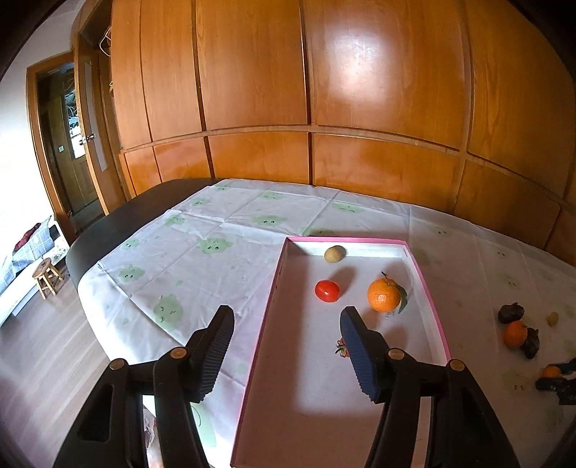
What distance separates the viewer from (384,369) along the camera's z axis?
2.61 inches

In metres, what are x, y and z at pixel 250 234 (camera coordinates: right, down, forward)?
(-0.065, -0.029, 0.394)

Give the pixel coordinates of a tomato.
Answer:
[342, 350]

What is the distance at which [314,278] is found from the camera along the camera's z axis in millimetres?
293

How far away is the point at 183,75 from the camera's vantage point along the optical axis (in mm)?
516

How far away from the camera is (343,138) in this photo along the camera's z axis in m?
0.469

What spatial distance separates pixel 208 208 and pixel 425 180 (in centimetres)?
52.6

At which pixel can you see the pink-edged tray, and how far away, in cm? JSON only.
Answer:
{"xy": [428, 299], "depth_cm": 21.3}

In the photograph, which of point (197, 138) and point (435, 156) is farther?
point (197, 138)

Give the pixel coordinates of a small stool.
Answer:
(45, 275)

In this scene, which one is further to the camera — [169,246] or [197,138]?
[197,138]

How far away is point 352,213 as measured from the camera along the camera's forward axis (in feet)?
1.411

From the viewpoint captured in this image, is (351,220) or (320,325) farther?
(351,220)

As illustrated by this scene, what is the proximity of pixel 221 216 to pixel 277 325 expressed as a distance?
300 millimetres

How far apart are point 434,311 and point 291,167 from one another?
51.0 centimetres

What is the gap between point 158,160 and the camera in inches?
32.18

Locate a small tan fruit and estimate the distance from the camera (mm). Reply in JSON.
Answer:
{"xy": [334, 254], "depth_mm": 305}

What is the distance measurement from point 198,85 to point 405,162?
26.12 inches

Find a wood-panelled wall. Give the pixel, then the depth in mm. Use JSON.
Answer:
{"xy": [324, 108], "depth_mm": 444}

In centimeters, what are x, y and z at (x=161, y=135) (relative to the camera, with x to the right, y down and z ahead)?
(-52.4, -48.5, 72.3)

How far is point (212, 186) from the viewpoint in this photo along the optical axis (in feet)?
2.055

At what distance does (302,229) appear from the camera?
392 millimetres
